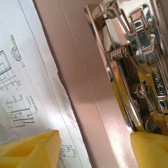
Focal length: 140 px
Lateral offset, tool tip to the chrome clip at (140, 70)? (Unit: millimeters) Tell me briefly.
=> About 24 mm to the right.
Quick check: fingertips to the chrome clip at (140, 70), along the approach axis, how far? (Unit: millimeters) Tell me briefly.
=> Around 7 mm to go.
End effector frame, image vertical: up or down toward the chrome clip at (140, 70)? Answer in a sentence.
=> Go up.
